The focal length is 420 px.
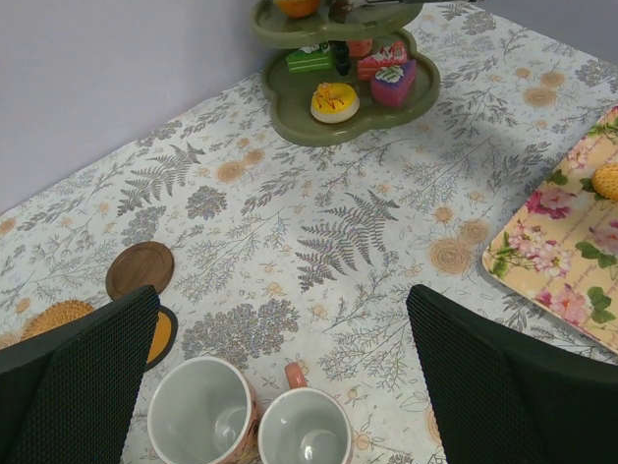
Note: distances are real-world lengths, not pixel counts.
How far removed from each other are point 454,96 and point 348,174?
197 millimetres

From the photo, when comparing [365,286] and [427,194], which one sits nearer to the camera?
[365,286]

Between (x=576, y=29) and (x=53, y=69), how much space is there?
0.74m

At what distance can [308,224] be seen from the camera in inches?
20.35

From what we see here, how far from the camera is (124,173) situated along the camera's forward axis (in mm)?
632

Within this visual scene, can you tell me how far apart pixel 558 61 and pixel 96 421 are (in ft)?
2.31

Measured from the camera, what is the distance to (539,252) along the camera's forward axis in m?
0.44

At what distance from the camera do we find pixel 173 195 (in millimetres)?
586

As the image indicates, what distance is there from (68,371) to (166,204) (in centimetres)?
52.0

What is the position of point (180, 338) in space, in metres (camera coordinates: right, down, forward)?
(-0.142, 0.117, 0.457)

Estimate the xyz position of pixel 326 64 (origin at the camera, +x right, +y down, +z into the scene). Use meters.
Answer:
(0.027, -0.266, 0.675)

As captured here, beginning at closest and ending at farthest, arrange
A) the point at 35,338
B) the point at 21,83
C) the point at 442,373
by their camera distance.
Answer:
the point at 35,338 < the point at 442,373 < the point at 21,83

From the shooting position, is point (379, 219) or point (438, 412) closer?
point (438, 412)

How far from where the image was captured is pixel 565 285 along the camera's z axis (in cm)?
41.6

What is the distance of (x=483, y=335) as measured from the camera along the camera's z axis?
9.8 cm

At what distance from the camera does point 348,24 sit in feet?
1.60

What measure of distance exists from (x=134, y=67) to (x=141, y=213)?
221 mm

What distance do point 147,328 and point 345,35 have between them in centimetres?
45.0

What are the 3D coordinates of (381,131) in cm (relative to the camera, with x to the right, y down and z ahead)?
(9.9, -13.8, 58.7)

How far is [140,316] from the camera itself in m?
0.13

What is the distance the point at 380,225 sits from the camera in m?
0.50

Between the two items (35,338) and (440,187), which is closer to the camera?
(35,338)

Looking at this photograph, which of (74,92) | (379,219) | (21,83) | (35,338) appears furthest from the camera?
(74,92)
